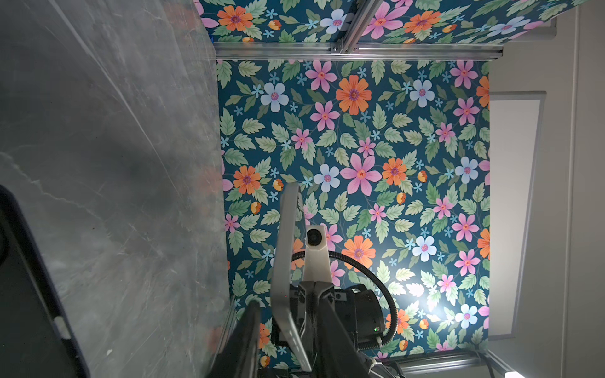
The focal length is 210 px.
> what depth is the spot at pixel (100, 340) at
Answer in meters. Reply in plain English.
In camera coordinates, the spot at pixel (100, 340) has a depth of 0.172 m.
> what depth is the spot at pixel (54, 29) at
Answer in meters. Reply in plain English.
In camera coordinates, the spot at pixel (54, 29) has a depth of 0.146 m.
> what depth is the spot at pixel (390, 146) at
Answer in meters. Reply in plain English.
In camera coordinates, the spot at pixel (390, 146) has a depth of 0.707 m.
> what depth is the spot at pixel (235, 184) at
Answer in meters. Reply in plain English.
In camera coordinates, the spot at pixel (235, 184) has a depth of 0.679 m.
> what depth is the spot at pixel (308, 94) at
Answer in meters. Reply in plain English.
In camera coordinates, the spot at pixel (308, 94) has a depth of 0.672 m.
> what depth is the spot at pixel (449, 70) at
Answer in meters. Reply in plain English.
In camera coordinates, the spot at pixel (449, 70) has a depth of 0.714 m.
